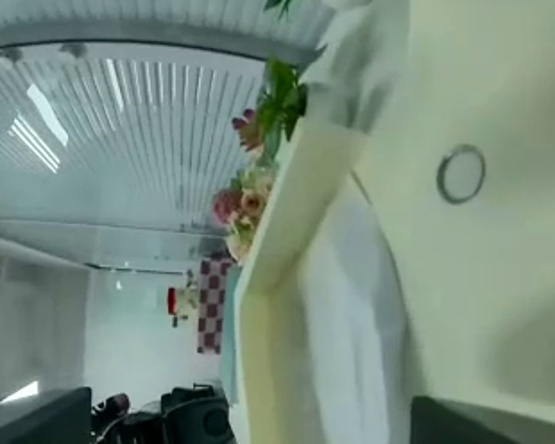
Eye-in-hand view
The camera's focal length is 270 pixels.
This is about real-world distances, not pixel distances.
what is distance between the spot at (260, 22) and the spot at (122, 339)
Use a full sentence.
Measured point to point, the spot at (260, 22) and the spot at (122, 339) are 454.1 centimeters apart.
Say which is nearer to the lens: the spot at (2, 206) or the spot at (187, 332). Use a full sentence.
The nearer to the camera, of the spot at (2, 206) and the spot at (187, 332), is the spot at (2, 206).
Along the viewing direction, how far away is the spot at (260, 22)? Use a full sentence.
The z-distance from the camera to the spot at (260, 22) is 31.8 centimeters.
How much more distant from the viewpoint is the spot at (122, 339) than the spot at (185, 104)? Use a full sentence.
The depth gap between the spot at (185, 104) and the farther spot at (122, 339) is 309.6 centimeters.
